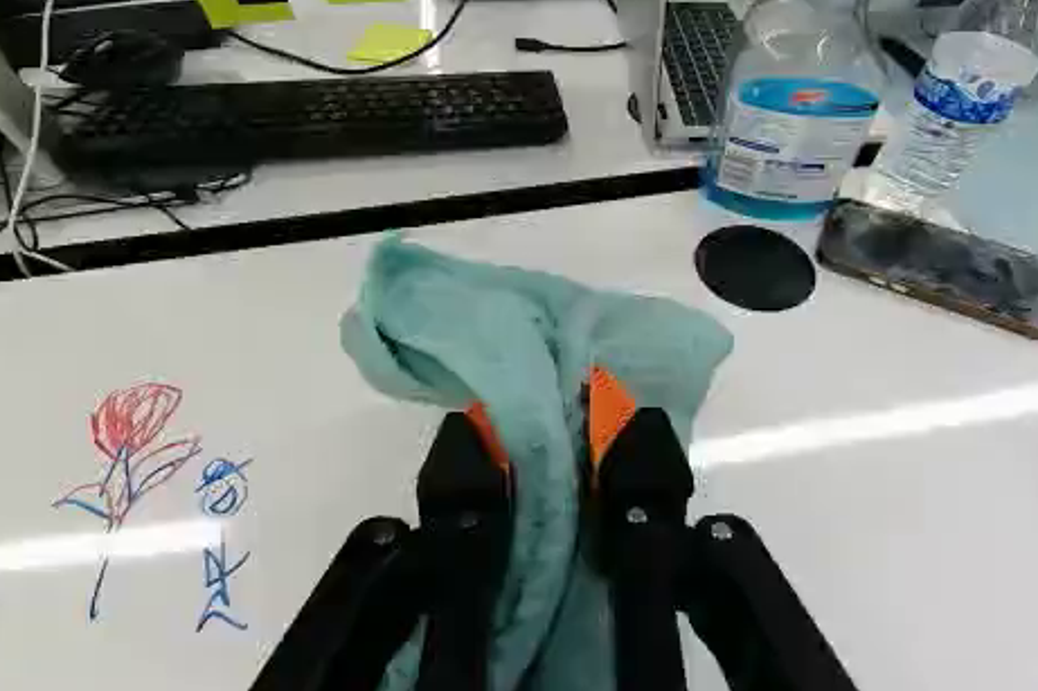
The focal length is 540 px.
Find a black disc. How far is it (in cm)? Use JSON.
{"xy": [755, 268], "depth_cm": 41.3}
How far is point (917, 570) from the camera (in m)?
0.28
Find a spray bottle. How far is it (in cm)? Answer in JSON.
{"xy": [798, 79], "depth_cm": 36.0}
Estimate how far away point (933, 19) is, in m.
2.05
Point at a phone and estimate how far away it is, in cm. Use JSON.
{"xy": [940, 268], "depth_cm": 39.8}
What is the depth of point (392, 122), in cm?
48.6
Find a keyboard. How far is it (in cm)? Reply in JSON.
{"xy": [314, 120], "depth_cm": 48.4}
